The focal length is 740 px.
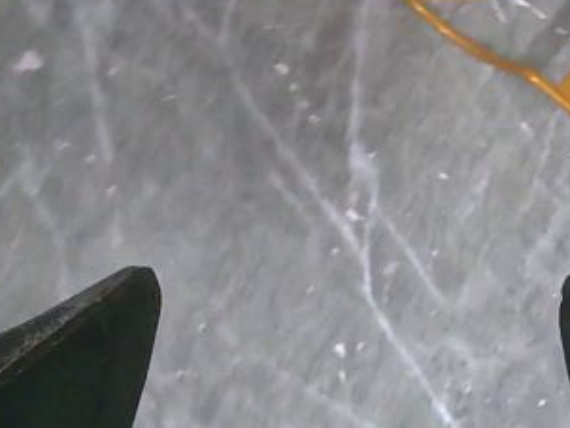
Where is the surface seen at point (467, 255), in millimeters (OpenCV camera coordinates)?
(90, 20, 359)

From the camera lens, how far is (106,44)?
395 millimetres

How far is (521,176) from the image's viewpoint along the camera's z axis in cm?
35.4

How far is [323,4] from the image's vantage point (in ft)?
1.224

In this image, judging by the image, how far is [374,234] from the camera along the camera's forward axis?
14.49 inches

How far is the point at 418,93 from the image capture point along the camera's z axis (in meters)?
0.364

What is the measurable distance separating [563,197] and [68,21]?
27.0 centimetres

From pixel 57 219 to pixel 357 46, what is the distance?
0.591 ft

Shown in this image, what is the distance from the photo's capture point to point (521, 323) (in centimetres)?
35.4

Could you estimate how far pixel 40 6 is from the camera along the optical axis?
40.2 cm

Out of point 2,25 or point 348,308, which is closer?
point 348,308

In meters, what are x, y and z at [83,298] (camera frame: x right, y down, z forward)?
(-0.034, 0.015, 0.132)

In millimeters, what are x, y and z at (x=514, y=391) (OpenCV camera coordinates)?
(113, 87, 355)

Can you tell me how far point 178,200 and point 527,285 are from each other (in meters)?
0.181

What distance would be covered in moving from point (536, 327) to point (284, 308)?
0.126 m

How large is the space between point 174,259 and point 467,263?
148 millimetres

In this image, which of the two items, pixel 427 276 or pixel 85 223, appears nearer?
pixel 427 276

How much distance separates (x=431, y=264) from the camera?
36.2cm

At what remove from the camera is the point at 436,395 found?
1.188 feet

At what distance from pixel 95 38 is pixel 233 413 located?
0.679ft
